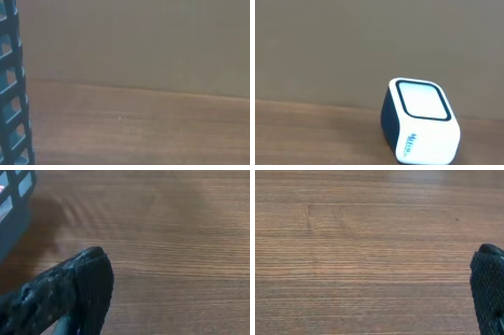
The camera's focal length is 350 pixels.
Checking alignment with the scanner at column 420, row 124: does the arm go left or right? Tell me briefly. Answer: Should be right.
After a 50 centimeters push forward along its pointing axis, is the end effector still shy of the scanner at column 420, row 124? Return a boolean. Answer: False
